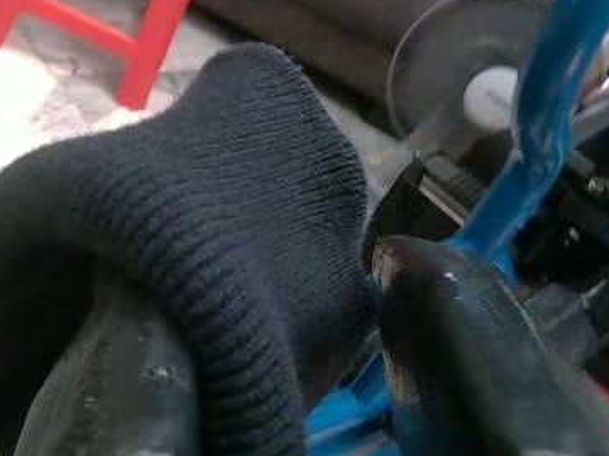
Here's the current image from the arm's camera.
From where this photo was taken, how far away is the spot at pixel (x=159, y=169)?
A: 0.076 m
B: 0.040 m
A
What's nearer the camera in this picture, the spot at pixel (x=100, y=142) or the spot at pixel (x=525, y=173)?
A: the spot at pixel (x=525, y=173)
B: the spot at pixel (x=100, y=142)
B
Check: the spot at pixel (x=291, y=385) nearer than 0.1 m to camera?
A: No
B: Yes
B
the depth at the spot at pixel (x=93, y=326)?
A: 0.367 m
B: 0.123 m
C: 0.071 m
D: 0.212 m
C
